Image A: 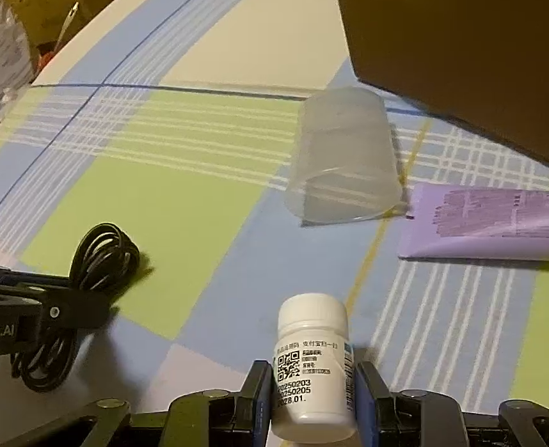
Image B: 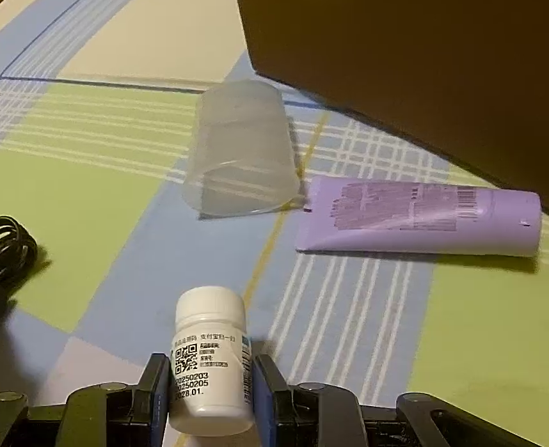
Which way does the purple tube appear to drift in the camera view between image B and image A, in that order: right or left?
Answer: Right.
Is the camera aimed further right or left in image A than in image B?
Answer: Left.
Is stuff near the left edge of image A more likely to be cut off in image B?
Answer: Yes.
